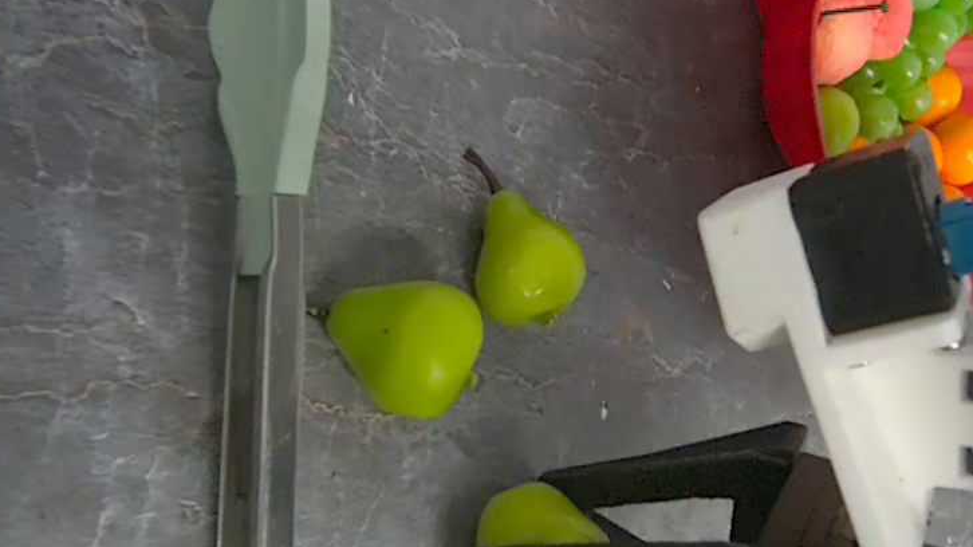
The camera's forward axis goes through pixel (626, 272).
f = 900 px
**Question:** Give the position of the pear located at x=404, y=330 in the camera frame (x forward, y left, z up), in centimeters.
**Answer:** (20.2, 4.8, -0.8)

